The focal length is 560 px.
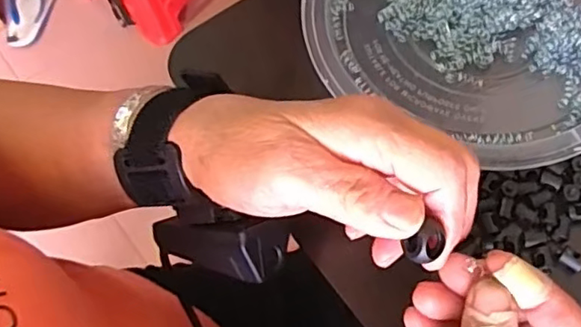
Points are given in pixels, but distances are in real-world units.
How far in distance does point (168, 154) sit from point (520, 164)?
193 mm

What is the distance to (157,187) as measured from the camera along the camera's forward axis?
0.854 ft

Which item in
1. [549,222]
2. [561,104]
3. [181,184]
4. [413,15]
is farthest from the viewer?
[413,15]

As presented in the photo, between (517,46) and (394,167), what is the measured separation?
0.19m

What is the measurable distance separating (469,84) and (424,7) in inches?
2.51

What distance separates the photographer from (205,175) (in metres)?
0.23

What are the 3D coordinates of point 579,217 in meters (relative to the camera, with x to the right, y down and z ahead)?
(0.162, 0.031, 0.298)

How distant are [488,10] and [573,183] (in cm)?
12.7

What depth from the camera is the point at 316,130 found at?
0.700ft

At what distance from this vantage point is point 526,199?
0.30 metres

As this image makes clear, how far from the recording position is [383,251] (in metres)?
0.26

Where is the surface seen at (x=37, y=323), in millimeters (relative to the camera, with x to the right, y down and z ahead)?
(-97, 62, 246)

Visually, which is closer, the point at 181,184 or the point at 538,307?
the point at 538,307

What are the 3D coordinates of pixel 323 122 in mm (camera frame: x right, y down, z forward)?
(13, -15, 214)

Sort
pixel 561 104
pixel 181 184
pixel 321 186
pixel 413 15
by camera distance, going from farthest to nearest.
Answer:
pixel 413 15, pixel 561 104, pixel 181 184, pixel 321 186

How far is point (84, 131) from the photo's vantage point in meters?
0.28

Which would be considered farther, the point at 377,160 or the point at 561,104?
the point at 561,104

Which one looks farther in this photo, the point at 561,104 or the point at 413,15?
the point at 413,15

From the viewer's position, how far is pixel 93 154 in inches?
10.78

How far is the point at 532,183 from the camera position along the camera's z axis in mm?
309

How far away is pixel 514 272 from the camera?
213mm

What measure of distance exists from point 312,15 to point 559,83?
16.9 centimetres

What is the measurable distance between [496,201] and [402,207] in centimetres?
12.2
